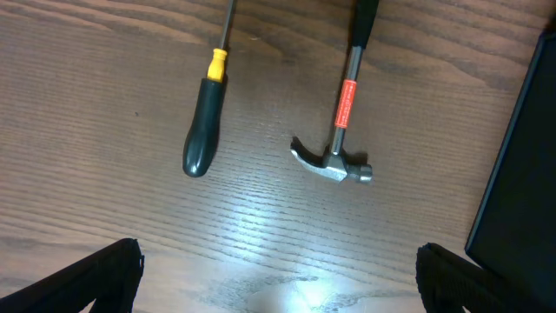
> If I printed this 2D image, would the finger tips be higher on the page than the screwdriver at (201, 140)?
Nope.
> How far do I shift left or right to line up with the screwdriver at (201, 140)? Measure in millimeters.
That's 59 mm left.
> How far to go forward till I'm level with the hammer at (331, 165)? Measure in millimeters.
Still 122 mm.
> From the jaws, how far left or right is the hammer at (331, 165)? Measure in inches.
Just about 1.6 in right.
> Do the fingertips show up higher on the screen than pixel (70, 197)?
Nope.
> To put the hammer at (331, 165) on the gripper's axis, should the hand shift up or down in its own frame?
It's down.
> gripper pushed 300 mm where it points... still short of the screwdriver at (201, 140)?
Nope.
